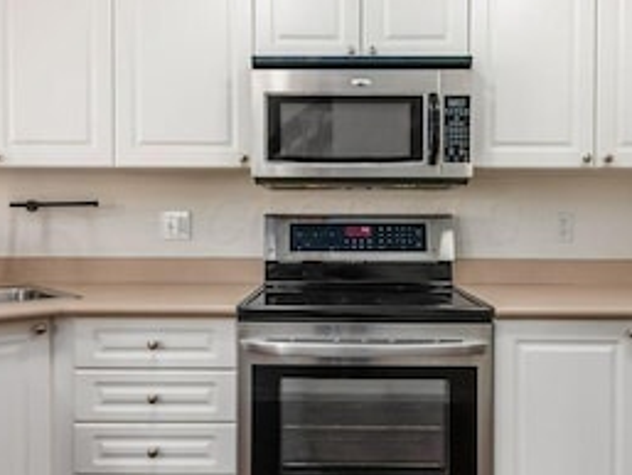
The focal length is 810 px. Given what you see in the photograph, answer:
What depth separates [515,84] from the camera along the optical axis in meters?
2.77

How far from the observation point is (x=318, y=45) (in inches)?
110

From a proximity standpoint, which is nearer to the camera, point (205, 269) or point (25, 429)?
point (25, 429)

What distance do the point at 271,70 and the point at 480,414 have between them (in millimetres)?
1314

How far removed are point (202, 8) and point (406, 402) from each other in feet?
4.92

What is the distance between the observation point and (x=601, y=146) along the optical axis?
276 centimetres

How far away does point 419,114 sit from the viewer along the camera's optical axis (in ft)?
8.90

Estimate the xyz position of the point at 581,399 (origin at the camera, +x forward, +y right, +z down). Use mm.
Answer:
(2362, 790, 480)

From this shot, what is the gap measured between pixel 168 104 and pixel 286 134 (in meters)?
0.43

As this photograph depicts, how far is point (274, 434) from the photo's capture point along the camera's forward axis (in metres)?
2.39

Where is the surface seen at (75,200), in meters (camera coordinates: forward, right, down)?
(3.21, -0.94, -0.15)

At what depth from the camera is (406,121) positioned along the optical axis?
8.93 ft

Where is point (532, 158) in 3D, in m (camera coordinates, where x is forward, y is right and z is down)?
(2.78, 0.76, -0.28)

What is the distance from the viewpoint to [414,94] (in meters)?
2.71

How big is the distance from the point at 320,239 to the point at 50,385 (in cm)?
109

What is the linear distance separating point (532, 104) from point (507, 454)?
1.19 m

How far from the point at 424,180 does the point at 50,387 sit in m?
1.38

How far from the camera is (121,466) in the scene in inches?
97.1

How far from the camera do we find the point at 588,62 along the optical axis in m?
2.74
